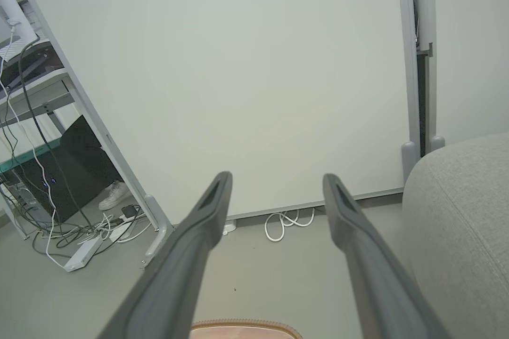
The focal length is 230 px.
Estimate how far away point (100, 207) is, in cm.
156.4
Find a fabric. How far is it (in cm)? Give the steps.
Position in the image: (79, 141)
Edge pixels: (69, 127), (105, 185)
Span in pixels = √((105 − 69)² + (185 − 127)²) = 68 px
True span ≈ 42.0 cm
Distance from the camera = focal length × true span / span in pixels = 230 × 42.0 / 68 = 142.1 cm
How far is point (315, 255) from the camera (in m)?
0.727
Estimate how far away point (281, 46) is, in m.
0.603
